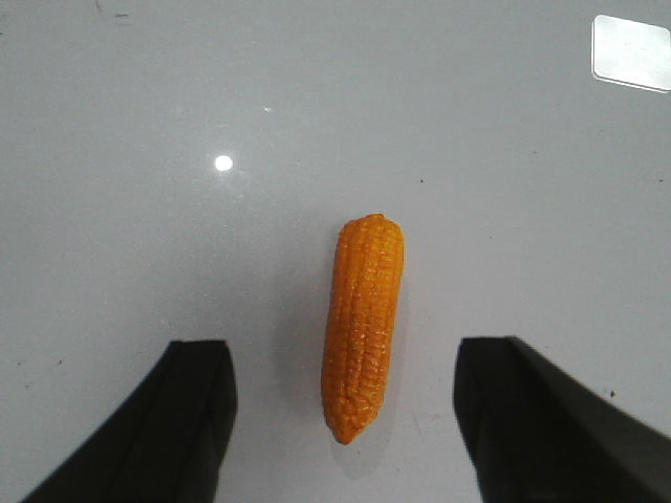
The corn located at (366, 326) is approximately 3.9 cm in width.
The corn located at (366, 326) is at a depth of 29.6 cm.
